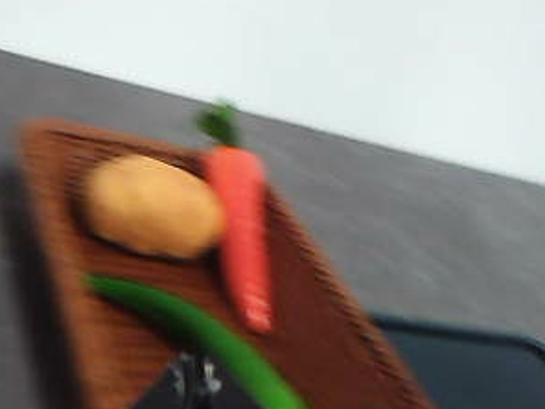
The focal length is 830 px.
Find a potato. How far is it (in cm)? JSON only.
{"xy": [148, 205], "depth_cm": 52.2}
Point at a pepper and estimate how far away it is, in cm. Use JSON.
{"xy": [188, 325], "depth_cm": 46.7}
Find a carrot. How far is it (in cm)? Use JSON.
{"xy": [232, 170], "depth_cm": 57.7}
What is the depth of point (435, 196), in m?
0.931
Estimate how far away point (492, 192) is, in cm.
102.6
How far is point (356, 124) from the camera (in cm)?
98.4
